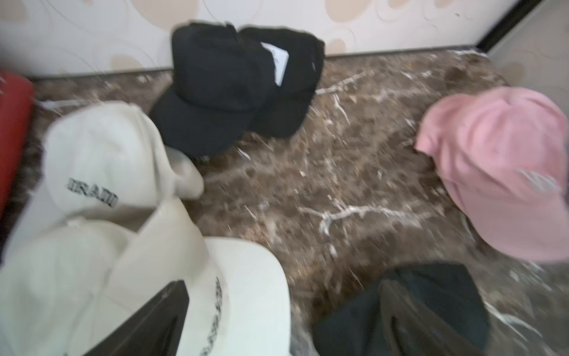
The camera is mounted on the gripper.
What is the Euclidean distance from the gripper fingertips to the pink cap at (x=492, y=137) (centimetres)? Tell me briefly.
The fingertips are 38.8 cm from the pink cap.
How far do the fingertips need to slide left or right to match up with the white brim at (x=249, y=267) (centimetres)? Tell me briefly.
Roughly 4.3 cm left.
if the hand moves 10 cm straight ahead, does it still fall short of the white brim at (x=249, y=267)
Yes.
